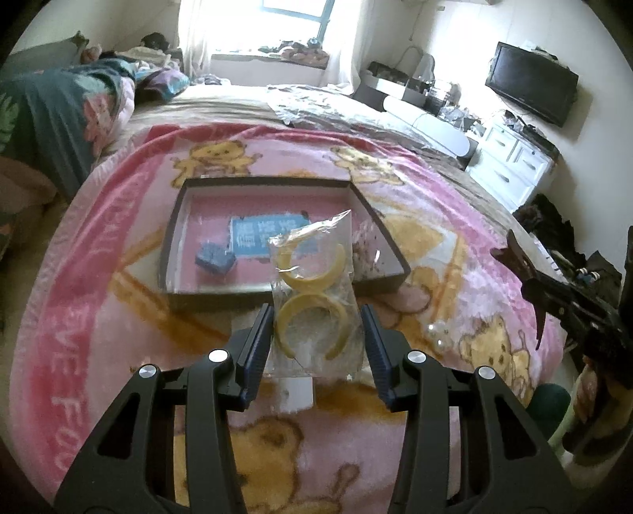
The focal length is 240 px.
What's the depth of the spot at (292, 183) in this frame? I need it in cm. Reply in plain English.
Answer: Maybe 41.3 cm.
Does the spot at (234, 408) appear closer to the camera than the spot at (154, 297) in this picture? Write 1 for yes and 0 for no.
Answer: 1
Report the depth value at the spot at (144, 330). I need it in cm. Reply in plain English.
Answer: Roughly 20.1 cm from the viewpoint.
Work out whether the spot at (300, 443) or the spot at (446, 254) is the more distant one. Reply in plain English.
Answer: The more distant is the spot at (446, 254).
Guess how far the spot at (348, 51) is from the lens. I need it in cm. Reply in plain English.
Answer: Estimated at 196.7 cm.
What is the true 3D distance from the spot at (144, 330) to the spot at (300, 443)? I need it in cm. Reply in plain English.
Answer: approx 19.0 cm
